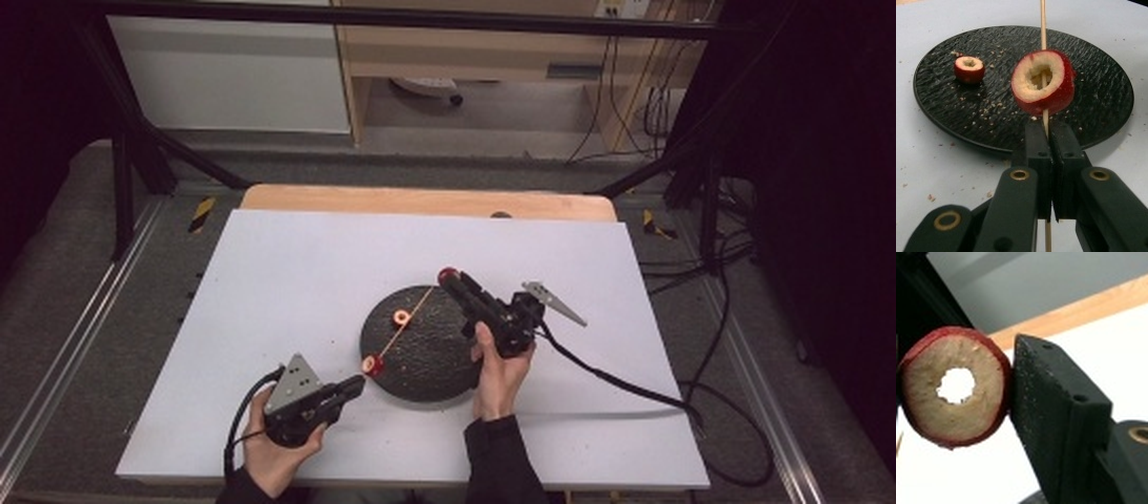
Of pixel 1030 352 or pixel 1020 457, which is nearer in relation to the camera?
pixel 1030 352

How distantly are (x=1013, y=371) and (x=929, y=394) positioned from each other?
2.4 cm

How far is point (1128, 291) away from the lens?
0.474 meters

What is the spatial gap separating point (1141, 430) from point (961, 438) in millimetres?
46

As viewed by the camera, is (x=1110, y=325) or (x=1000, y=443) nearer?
(x=1000, y=443)

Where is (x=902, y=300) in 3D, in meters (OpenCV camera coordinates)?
(-0.461, -0.300, 1.546)

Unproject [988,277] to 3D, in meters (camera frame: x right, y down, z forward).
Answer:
(-0.141, -0.418, 1.722)

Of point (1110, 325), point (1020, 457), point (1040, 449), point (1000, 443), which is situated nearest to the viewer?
point (1040, 449)

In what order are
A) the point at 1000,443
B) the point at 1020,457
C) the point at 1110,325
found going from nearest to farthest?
the point at 1020,457, the point at 1000,443, the point at 1110,325

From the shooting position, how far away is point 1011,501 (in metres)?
0.312

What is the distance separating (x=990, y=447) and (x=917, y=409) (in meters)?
0.279

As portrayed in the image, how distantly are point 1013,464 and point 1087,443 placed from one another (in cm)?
27.0

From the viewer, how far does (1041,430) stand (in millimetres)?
90

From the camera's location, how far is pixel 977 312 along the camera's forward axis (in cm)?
185.0

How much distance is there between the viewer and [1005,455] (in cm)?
35.9

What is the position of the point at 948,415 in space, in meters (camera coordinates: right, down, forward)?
(-0.019, 0.010, 0.106)

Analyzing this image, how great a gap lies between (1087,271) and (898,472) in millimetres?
1286

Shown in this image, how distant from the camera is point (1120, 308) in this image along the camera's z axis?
446mm

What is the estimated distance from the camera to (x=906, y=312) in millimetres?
1562

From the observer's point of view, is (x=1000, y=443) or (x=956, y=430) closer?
(x=956, y=430)

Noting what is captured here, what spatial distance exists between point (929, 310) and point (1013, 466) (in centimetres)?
127.4

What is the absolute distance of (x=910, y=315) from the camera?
61.87 inches

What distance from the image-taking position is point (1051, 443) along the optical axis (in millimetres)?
85
